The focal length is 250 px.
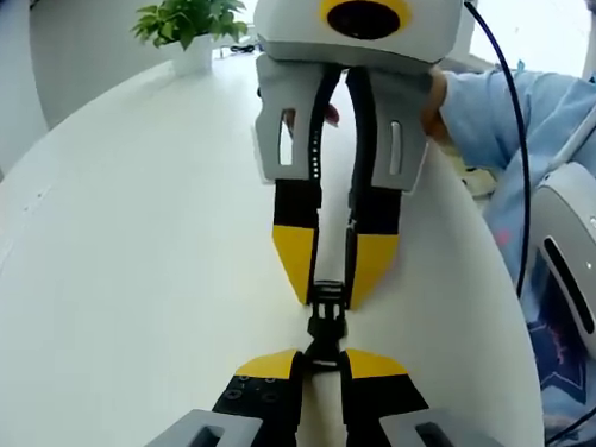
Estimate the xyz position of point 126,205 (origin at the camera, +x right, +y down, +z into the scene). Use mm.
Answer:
(-175, -21, 213)

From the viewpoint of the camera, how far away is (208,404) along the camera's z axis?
0.333 feet

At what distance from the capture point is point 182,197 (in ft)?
0.709

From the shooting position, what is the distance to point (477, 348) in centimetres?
11.5

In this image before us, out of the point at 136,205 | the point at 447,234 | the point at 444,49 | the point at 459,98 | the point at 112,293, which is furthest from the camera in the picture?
the point at 459,98

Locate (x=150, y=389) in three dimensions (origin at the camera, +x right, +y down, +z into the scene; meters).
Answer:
(-0.087, 0.093, 0.103)

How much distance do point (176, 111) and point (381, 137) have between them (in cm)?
42.3

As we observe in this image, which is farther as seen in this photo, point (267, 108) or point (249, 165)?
point (249, 165)

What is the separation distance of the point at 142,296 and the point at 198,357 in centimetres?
6.3

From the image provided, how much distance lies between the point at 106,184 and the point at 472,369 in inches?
15.50

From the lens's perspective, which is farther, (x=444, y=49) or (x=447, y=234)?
(x=447, y=234)

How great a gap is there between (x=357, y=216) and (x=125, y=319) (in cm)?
16.2

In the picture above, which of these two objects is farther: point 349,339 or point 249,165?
point 249,165

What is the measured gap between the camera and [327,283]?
0.147 m

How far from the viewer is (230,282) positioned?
0.513 feet

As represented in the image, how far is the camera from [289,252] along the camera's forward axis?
12.8 centimetres

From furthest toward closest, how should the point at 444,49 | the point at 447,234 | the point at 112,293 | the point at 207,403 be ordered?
the point at 447,234
the point at 112,293
the point at 207,403
the point at 444,49

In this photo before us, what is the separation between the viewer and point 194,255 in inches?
6.75

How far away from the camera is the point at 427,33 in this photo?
0.063 meters

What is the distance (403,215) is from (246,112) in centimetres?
28.6

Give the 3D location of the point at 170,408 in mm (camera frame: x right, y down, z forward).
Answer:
(-72, 99, 97)

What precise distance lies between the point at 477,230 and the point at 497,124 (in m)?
0.147

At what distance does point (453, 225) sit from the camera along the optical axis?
0.190 m
